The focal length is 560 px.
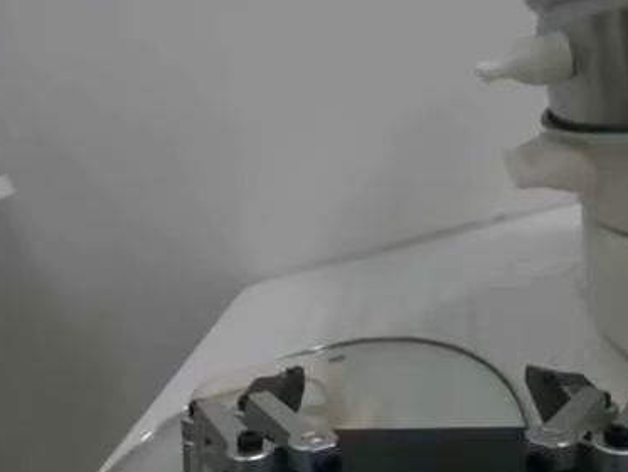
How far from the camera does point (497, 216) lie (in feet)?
2.11

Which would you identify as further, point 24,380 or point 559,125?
point 24,380

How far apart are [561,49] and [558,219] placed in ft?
1.19

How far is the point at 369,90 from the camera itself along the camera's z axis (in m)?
0.63

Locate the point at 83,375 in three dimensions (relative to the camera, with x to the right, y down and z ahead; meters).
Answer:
(-0.322, 0.197, 0.823)

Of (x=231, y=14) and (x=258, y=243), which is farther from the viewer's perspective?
(x=258, y=243)

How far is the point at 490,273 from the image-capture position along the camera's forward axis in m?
0.51

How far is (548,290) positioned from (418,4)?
0.34 meters

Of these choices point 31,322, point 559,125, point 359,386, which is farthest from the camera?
point 31,322

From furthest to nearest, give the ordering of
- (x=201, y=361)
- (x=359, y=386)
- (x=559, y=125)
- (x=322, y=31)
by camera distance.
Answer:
(x=322, y=31)
(x=201, y=361)
(x=359, y=386)
(x=559, y=125)

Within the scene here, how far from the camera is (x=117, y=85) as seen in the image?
2.227ft

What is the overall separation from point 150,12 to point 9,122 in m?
0.23

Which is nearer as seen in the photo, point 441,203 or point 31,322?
point 441,203

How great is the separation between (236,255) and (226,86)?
205 mm

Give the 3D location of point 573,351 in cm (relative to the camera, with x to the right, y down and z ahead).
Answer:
(17.1, 7.6, 34.6)

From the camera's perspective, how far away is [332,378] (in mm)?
422

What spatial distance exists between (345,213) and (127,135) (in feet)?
0.91

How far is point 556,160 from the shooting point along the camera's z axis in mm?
286

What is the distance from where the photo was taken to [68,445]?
873mm

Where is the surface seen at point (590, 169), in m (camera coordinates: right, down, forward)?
(0.142, -0.034, 0.271)

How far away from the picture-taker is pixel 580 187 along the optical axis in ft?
0.92

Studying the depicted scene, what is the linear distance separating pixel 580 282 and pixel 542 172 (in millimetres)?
185

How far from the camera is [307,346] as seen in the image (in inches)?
19.31
